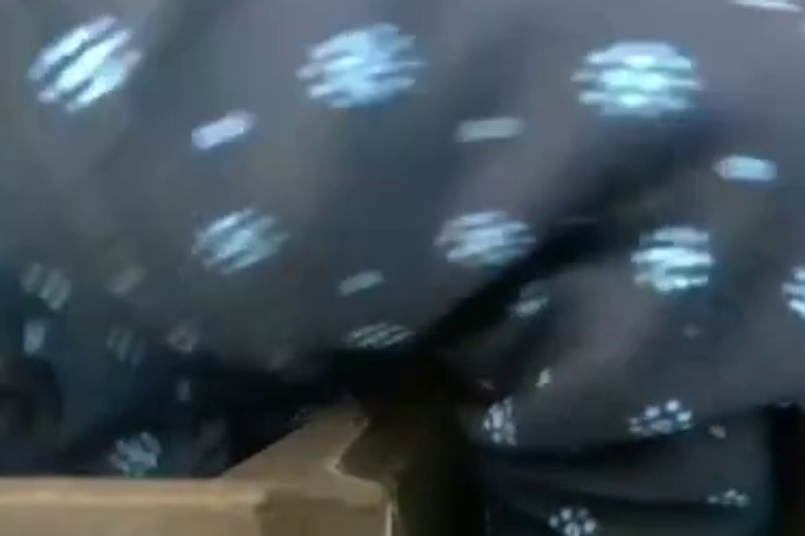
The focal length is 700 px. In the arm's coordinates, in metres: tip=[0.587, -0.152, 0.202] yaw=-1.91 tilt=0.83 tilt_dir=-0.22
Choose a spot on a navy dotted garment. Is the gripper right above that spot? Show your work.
Navy dotted garment: pixel (313, 100)
Spot straight below the gripper: (576, 340)
Error right in the image ~ -0.022 m
Error up in the image ~ 0.007 m
Image right, in the arm's axes = (cos(yaw), sin(yaw)) = (cos(-1.91), sin(-1.91)) = (-0.333, -0.943)
Image up, in the arm's axes = (-sin(yaw), cos(yaw)) = (0.943, -0.333)
Move = error right * image right + error up * image up = -0.022 * (-0.333, -0.943) + 0.007 * (0.943, -0.333) = (0.014, 0.018) m
Target = tip + move = (0.587, -0.152) + (0.014, 0.018) = (0.601, -0.134) m
Length of the move = sqrt(0.014**2 + 0.018**2) = 0.023 m
Lined up (within 0.02 m)? 0.023 >= 0.02, so no
